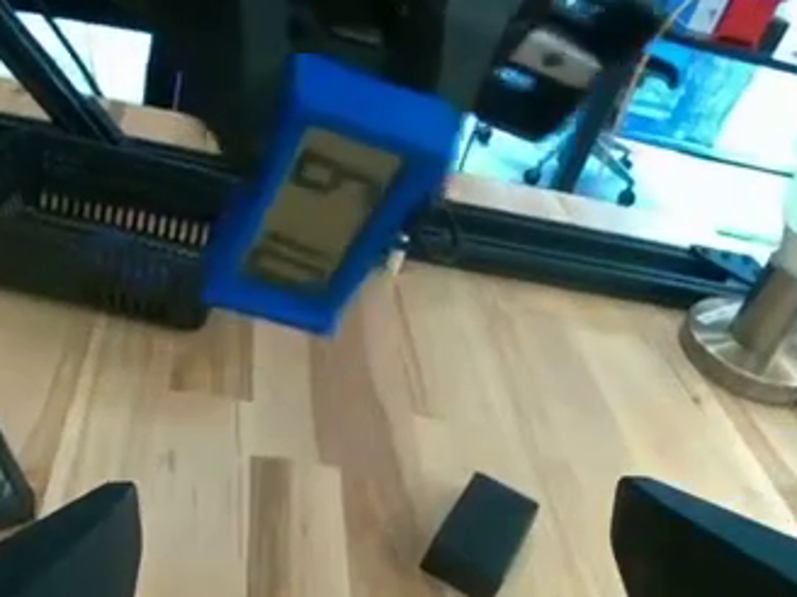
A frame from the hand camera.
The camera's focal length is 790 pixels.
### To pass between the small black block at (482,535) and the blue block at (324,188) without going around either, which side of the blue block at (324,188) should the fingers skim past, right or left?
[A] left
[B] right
B

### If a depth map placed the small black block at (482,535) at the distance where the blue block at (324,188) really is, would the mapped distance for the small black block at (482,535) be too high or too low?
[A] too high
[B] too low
B

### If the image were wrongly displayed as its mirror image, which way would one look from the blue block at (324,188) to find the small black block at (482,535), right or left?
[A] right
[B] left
B

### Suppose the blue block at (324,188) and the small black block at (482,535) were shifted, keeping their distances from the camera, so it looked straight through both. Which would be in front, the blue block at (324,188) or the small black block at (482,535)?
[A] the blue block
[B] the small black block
A

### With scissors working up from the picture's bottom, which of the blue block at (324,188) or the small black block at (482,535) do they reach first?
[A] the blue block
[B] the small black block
B

